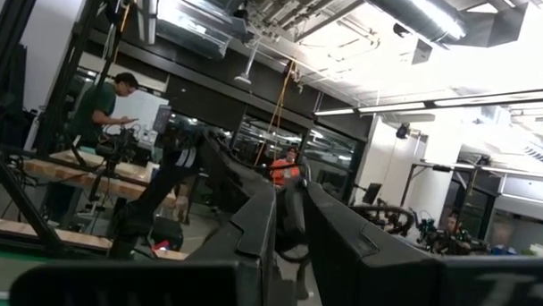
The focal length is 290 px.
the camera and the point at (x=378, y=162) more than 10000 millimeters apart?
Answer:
Nope.
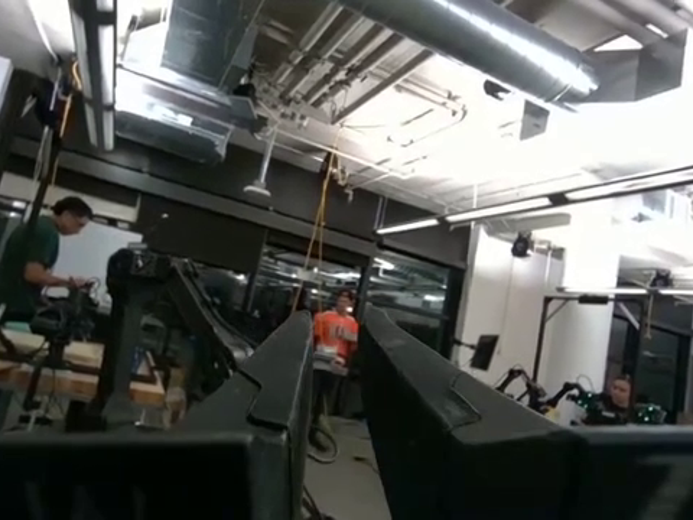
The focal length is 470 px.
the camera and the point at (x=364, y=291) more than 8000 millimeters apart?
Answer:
Nope.
